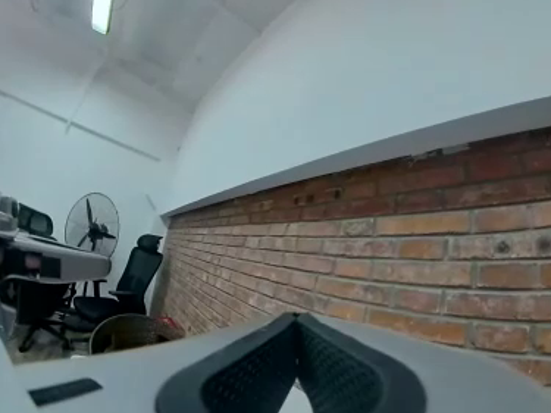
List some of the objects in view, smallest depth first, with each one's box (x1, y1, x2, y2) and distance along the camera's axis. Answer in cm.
1. round trash bin: [90, 315, 179, 356]; 90.1 cm
2. black office chair: [72, 235, 163, 326]; 182.4 cm

